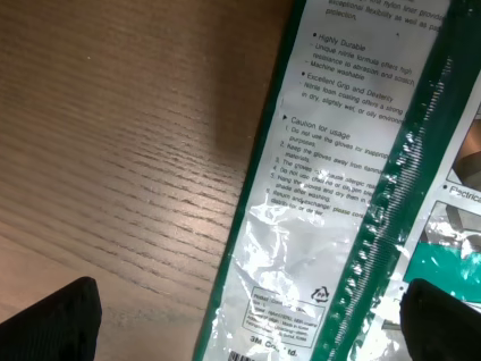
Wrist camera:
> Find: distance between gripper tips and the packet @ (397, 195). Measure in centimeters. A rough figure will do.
Right now, the packet @ (397, 195) is 9 cm from the gripper tips.
